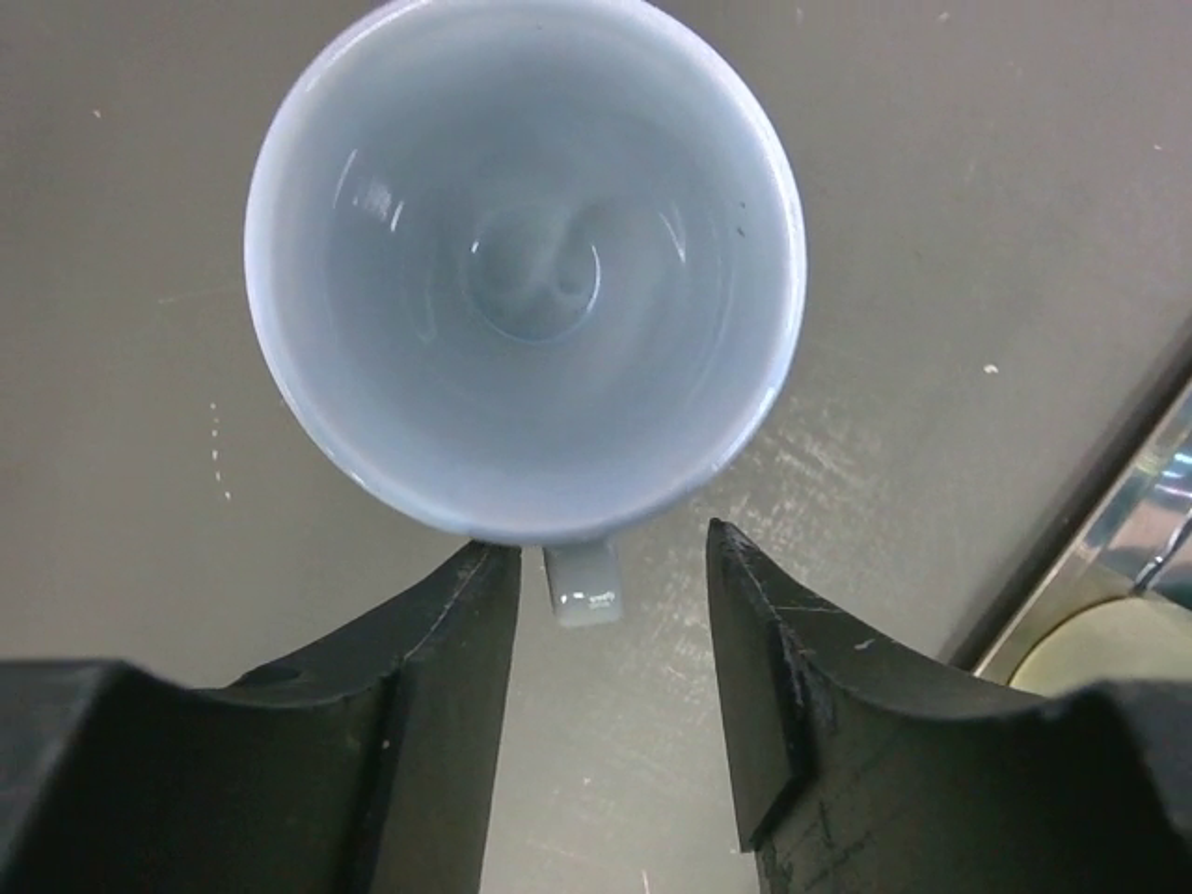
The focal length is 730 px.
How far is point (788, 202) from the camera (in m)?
0.112
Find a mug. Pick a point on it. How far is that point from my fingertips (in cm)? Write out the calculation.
Where the fingertips would meet: pixel (610, 542), depth ≈ 14.9 cm
Mug: pixel (528, 256), depth ≈ 16.4 cm
Ahead = object depth − fingertip depth = 16.4 − 14.9 = 1.5 cm
Right of the fingertips ≈ -1.8 cm
Down from the fingertips ≈ -6.2 cm
Straight-line distance = √(ahead² + right² + down²) = √(1.5² + (-1.8)² + (-6.2)²) = 6.6 cm
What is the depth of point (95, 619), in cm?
21.6
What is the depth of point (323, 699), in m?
0.061
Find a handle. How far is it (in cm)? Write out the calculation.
Pixel: (582, 568)
Opposite edges: (550, 589), (618, 579)
Size in the image = √((618 − 550)² + (589 − 579)²) = 69 px
True size ≈ 1.3 cm
Distance = focal length × true size / size in the image = 730 × 1.3 / 69 = 13.8 cm
